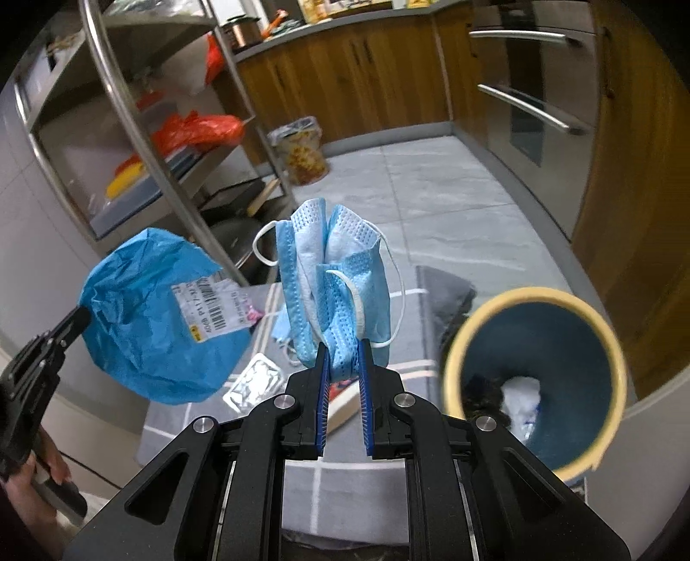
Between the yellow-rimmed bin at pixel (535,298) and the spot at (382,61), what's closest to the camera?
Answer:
the yellow-rimmed bin at pixel (535,298)
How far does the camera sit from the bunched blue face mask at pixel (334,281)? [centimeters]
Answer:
approx. 12.1 cm
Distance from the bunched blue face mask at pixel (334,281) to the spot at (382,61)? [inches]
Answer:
approx. 55.9 in
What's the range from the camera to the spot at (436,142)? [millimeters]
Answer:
approx. 1255 mm
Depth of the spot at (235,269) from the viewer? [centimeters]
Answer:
approx. 54.5 cm
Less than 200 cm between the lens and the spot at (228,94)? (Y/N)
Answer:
Y
